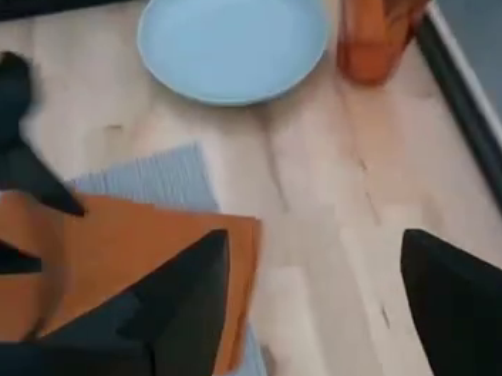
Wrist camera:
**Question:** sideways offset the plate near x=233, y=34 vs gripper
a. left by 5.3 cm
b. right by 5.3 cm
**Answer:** a. left by 5.3 cm

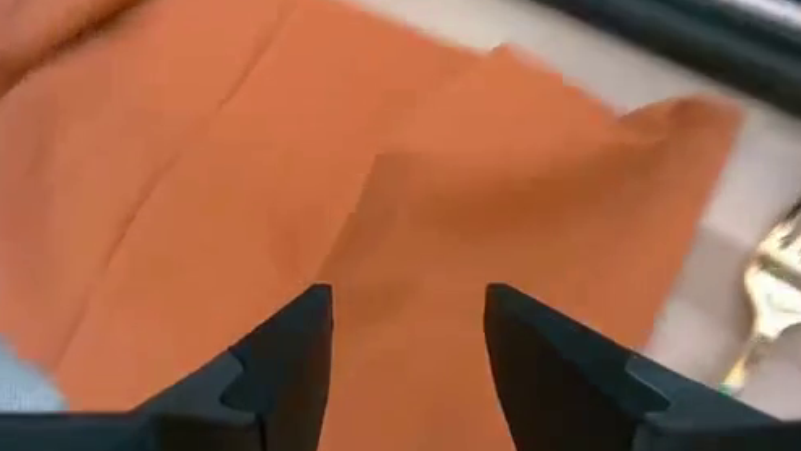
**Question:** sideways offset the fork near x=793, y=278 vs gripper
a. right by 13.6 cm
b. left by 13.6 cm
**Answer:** a. right by 13.6 cm

